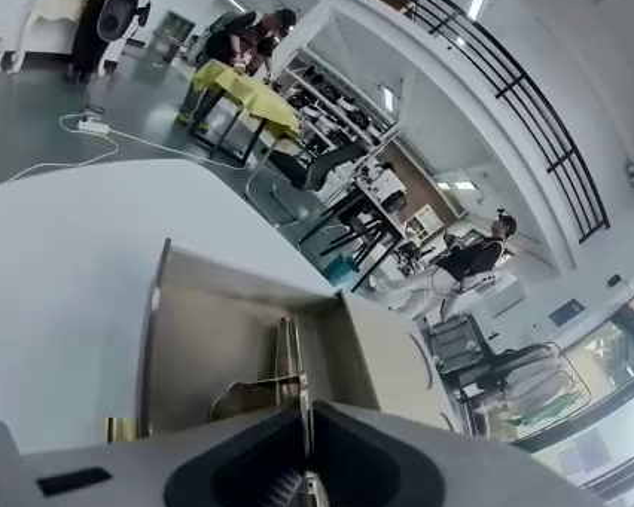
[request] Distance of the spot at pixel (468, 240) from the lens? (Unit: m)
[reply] 5.06 m
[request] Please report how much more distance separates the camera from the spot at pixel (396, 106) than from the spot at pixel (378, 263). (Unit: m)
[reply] 2.73 m
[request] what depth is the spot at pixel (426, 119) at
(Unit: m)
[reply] 4.19 m
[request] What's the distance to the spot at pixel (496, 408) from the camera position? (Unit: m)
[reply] 2.13 m
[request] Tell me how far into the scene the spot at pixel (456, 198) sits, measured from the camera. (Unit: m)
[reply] 5.06 m
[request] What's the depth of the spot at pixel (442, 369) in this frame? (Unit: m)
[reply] 2.44 m
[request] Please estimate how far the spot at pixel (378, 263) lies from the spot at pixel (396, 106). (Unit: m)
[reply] 4.59 m
